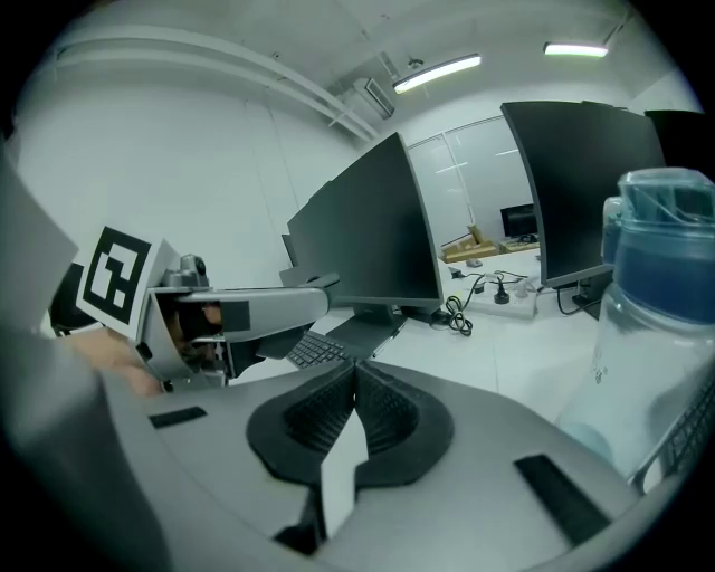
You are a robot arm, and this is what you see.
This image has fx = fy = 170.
### Any idea how far the surface at (x=261, y=189) is from the surface at (x=413, y=292), in cm? Roughly is fine. Answer in a sentence.
Measured point to point, the surface at (x=261, y=189) and the surface at (x=413, y=292) are 146 centimeters apart.

### Any idea how far the surface at (x=398, y=322) is from the surface at (x=475, y=186), in cm? Roughly is fine. Answer in a sentence.
Measured point to point, the surface at (x=398, y=322) and the surface at (x=475, y=186) are 253 centimeters apart.

### Any idea how far the surface at (x=413, y=283) is from the surface at (x=435, y=280), in cm? Roughly is fine. Answer in a sentence.
Measured point to point, the surface at (x=413, y=283) and the surface at (x=435, y=280) are 4 centimeters apart.

### Give me the depth of the surface at (x=261, y=189). I need it in cm. Roughly is fine. Answer in a sentence.
Seen from the camera, the surface at (x=261, y=189) lies at a depth of 118 centimeters.

### Depth to the surface at (x=413, y=292), please. I need it in cm. Roughly is fine. Answer in a sentence.
The z-distance from the camera to the surface at (x=413, y=292) is 31 centimeters.

